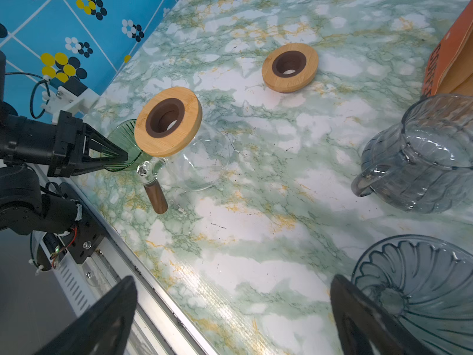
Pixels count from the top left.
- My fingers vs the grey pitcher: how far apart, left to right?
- Right 176 millimetres
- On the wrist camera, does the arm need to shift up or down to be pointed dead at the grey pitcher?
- Up
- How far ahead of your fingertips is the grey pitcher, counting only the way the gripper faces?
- Around 105 millimetres
